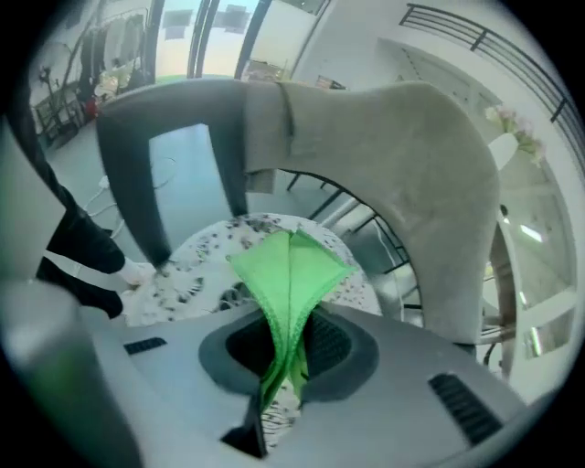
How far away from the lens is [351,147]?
18.8 centimetres

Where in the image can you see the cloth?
(288, 266)

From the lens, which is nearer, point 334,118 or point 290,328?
point 290,328

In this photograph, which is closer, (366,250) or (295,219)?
(295,219)

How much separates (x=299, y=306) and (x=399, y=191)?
262 millimetres

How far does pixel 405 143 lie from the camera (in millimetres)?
165

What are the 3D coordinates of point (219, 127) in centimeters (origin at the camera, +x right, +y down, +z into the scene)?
(-8.5, -12.2, 12.7)

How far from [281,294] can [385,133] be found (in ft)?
0.863

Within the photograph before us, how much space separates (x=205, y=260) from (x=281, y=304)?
0.130 meters

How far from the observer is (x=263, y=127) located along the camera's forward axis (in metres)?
0.139

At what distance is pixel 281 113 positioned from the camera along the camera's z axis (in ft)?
0.432

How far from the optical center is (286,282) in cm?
10.3

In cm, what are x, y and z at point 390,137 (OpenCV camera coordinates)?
(15.6, -15.0, 16.7)

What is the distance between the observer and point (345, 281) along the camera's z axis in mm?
252

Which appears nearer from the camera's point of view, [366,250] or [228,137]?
[228,137]

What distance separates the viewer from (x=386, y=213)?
245 mm

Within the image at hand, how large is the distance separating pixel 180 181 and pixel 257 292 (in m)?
0.960

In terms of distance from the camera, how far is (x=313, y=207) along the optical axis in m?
1.035

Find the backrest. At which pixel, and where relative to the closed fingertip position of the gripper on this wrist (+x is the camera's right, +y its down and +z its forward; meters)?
(402, 165), offset (0.198, -0.167, 0.082)

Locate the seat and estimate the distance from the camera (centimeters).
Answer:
(193,266), 15.8 centimeters
